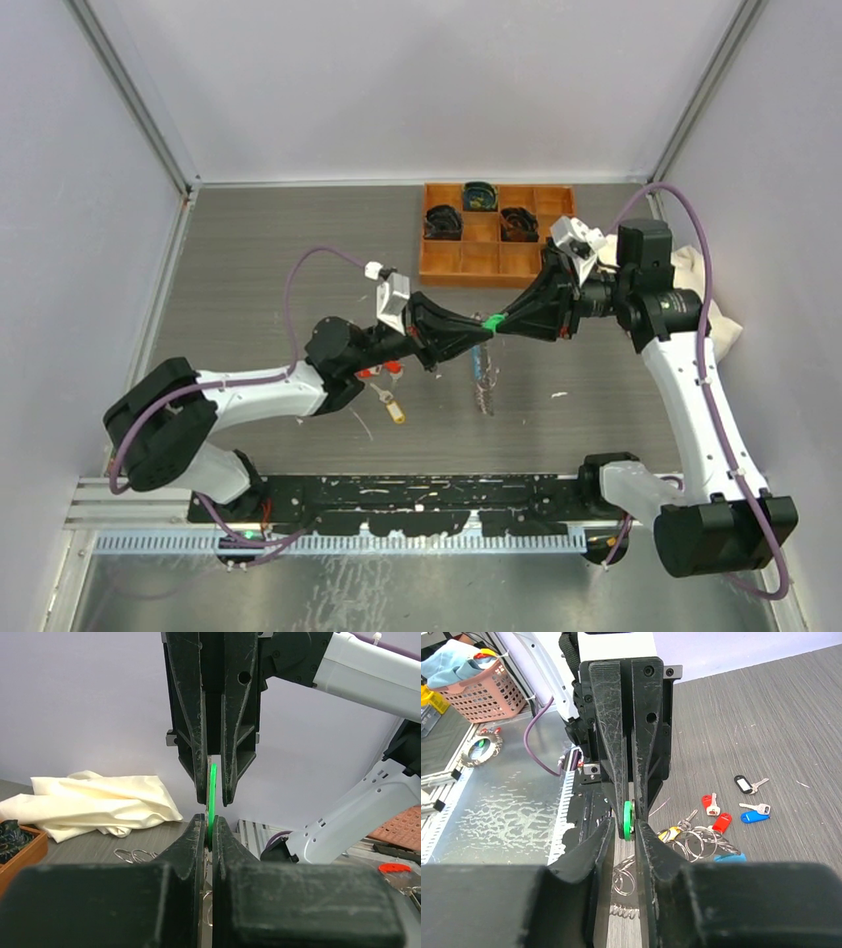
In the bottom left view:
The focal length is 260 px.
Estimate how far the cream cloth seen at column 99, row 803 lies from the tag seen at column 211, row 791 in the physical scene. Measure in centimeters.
47.5 centimeters.
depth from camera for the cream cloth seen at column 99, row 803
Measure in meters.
0.552 meters.
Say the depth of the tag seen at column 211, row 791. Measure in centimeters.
14.2 centimeters.
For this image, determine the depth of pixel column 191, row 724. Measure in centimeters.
16.0 centimeters.
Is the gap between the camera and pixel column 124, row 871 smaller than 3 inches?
Yes.
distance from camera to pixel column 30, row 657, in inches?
22.9 inches.
